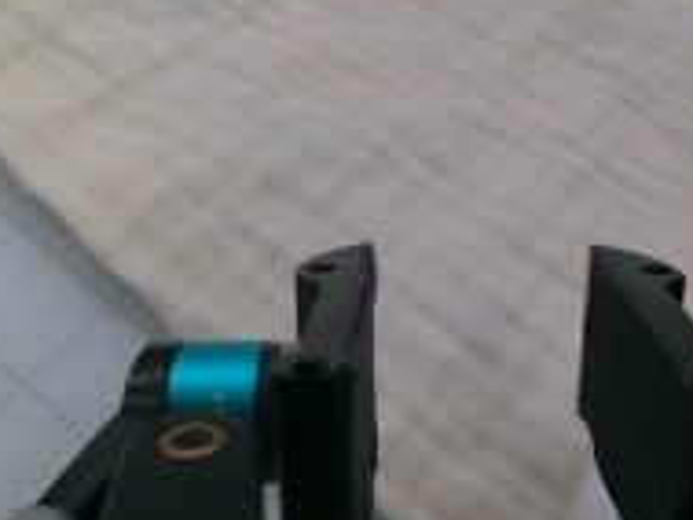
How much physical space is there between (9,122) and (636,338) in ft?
0.427

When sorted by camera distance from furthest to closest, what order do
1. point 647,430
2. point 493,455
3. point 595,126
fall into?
point 595,126 > point 493,455 > point 647,430

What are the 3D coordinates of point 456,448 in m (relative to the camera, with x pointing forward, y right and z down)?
(0.134, 0.019, 0.032)

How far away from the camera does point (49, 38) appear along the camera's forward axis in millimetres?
175

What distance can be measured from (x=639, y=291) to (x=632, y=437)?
16 mm

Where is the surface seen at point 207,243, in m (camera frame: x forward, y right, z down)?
(0.151, -0.026, -0.003)

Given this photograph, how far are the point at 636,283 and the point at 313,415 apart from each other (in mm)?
38

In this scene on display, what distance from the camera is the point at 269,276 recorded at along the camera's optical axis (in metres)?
0.148

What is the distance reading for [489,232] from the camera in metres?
0.159

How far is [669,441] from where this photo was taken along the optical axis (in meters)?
0.072

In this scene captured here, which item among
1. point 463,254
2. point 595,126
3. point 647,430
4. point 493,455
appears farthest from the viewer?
point 595,126

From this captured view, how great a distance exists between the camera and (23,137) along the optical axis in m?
0.160

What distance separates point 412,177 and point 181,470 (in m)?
0.107

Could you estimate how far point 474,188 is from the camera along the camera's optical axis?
164 millimetres

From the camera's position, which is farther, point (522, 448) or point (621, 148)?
point (621, 148)

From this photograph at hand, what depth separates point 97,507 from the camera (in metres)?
0.072

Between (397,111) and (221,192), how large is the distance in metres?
0.043

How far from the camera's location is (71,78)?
16.9 cm

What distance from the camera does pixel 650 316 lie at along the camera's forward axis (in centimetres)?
7.9

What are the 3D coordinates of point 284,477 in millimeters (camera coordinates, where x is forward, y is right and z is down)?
(75, -6, 20)

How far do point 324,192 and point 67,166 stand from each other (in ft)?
0.162

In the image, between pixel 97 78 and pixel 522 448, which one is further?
pixel 97 78
